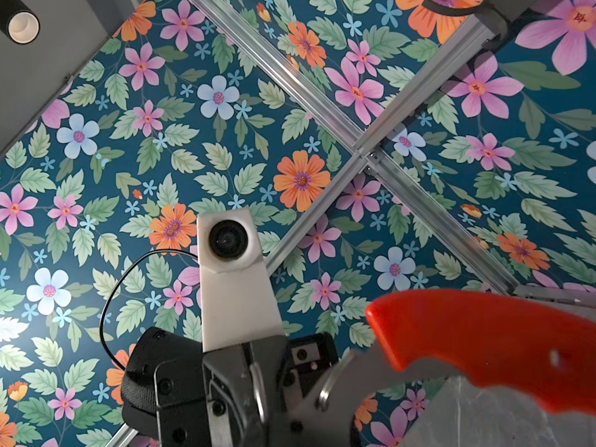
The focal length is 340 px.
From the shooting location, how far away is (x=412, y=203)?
723 millimetres

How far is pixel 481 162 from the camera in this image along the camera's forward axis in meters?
0.548

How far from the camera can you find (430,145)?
605mm

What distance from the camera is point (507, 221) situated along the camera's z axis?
0.604 metres

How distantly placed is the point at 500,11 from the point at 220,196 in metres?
0.518

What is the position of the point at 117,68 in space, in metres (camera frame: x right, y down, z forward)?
(-0.392, -0.311, 0.701)

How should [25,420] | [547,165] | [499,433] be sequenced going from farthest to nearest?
1. [25,420]
2. [499,433]
3. [547,165]

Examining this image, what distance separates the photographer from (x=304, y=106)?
28.86 inches

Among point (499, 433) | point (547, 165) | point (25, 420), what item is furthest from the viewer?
point (25, 420)

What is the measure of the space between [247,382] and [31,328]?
734mm

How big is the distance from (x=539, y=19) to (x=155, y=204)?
63.2cm

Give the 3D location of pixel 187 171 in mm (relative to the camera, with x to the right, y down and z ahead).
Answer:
(-236, -102, 697)

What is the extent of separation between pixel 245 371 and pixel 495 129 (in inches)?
18.74

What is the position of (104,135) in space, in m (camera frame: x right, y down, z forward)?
(-0.414, -0.175, 0.681)

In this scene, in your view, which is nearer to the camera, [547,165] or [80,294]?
[547,165]

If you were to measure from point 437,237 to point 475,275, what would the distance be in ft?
0.352

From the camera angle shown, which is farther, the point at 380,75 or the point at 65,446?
the point at 65,446

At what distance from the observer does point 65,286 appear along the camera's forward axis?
2.096ft

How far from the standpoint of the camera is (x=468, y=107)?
0.490 metres

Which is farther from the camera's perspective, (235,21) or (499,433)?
(235,21)

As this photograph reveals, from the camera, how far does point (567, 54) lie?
358 mm

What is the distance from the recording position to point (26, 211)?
64.2 cm

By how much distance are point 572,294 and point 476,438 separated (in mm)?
268
